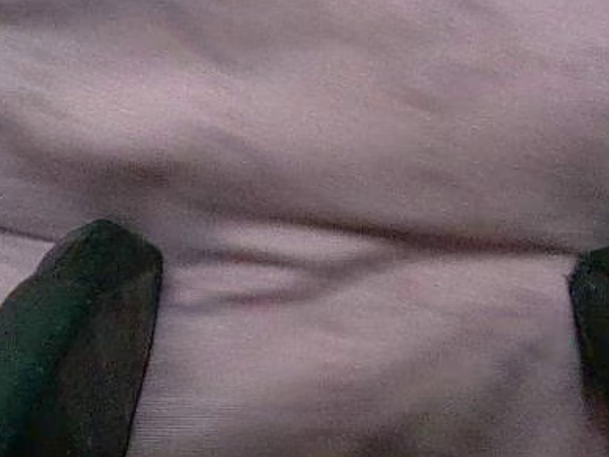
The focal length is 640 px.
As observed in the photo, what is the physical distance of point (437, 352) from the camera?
9.0 cm

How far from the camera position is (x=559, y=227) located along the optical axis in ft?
0.31

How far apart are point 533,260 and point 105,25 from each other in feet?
0.23

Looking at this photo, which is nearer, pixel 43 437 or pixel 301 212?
pixel 43 437

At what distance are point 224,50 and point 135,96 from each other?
1.3 cm

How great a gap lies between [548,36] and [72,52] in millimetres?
65

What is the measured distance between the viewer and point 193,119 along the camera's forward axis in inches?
3.33

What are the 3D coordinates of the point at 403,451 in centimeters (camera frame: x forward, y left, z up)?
(8.7, -1.4, -3.1)

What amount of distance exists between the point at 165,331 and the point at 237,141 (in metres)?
0.03

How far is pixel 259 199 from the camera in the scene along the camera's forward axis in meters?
0.09

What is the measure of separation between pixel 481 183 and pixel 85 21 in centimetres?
5.8

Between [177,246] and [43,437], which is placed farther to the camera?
[177,246]

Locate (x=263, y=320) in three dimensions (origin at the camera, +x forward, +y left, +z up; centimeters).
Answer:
(9.0, 0.6, -1.3)

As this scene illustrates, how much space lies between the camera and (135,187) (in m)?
0.09

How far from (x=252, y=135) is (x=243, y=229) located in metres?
0.01

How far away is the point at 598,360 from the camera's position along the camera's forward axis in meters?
0.09

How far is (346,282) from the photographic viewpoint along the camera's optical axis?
0.299 feet

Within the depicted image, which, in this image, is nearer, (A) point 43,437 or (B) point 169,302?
(A) point 43,437

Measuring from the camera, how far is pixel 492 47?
0.288ft

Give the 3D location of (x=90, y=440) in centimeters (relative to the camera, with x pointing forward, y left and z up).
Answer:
(7.2, 2.4, -2.4)

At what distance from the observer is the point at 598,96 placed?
9.0cm
